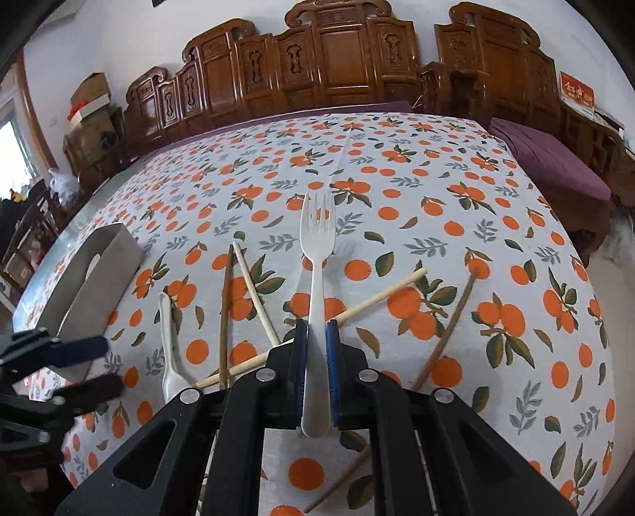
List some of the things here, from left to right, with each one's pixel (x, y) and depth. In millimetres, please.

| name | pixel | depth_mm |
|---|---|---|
| white plastic spoon | [173, 383] | 149 |
| brown wooden chopstick | [226, 302] | 194 |
| light wooden chopstick | [256, 361] | 155 |
| light wooden chopstick | [272, 335] | 166 |
| brown wooden chopstick | [366, 453] | 107 |
| brown wooden chopstick | [426, 369] | 133 |

